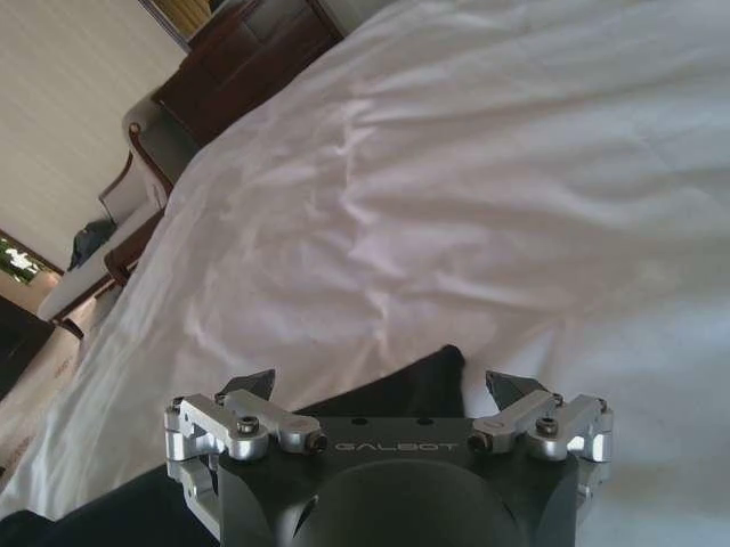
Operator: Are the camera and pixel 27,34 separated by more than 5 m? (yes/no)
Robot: No.
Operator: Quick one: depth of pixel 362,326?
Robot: 0.40 m.
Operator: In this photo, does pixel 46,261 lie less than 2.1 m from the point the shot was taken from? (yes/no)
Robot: No.
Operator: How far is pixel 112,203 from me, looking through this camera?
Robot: 3.58 m.
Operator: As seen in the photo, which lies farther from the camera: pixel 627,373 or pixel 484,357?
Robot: Pixel 484,357.
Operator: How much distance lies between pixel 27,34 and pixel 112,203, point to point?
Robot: 1.22 m.
